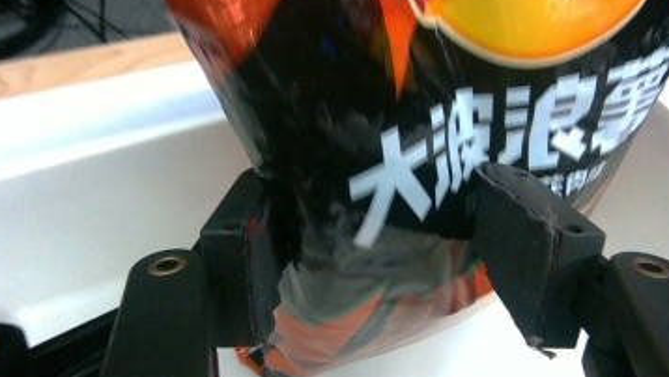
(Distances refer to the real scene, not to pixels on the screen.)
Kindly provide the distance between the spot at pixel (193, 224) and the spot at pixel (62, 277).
6.0 centimeters
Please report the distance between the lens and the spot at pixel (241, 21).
6.4 centimeters
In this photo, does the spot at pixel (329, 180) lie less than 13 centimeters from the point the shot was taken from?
Yes
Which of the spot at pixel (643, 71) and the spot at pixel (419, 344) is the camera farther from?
The spot at pixel (419, 344)
